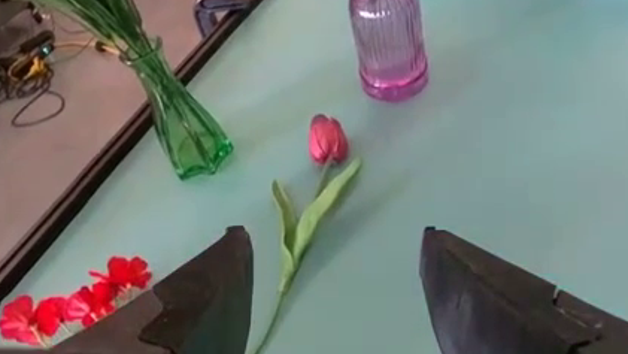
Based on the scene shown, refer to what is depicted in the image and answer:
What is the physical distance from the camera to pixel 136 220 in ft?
1.437

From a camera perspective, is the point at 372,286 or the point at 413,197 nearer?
the point at 372,286

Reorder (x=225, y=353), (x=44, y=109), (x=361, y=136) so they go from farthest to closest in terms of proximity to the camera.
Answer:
1. (x=44, y=109)
2. (x=361, y=136)
3. (x=225, y=353)

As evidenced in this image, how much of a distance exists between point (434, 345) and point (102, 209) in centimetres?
32.6

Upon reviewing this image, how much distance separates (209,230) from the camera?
1.345 feet

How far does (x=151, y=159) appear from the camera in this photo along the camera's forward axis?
491mm

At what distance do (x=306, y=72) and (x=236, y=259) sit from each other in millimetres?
454

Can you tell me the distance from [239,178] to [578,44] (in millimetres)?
336

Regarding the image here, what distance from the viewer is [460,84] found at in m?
0.454

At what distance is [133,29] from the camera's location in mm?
355

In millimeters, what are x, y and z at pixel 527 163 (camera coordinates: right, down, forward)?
(164, -11, 379)

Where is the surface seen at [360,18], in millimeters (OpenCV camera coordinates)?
(39, -135, 412)

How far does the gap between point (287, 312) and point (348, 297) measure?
45mm

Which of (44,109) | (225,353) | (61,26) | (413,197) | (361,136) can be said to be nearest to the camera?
(225,353)

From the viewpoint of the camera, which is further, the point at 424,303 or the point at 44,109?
the point at 44,109

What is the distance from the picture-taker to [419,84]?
1.504 ft

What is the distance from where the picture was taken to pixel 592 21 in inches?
18.32

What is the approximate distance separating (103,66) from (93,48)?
0.889 feet

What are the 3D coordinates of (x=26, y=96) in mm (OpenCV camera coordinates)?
(-1582, -442, 2563)

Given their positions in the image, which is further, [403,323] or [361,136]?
[361,136]

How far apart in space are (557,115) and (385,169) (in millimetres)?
147

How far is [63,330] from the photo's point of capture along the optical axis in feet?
1.135

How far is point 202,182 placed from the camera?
451mm
